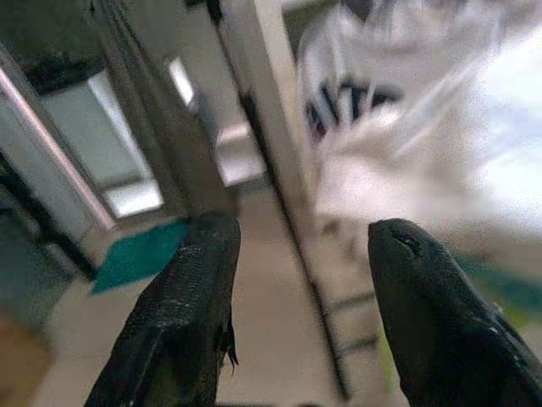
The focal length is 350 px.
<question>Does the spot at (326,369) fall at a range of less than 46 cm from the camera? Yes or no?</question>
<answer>no</answer>
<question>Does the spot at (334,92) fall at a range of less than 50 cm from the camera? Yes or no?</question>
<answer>no</answer>
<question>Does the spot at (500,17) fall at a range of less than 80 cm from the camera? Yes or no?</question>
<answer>yes</answer>
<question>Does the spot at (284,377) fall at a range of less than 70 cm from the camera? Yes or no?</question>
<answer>no</answer>
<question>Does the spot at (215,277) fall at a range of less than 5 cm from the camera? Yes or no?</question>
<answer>no</answer>
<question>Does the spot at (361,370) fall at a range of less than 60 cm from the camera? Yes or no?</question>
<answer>no</answer>
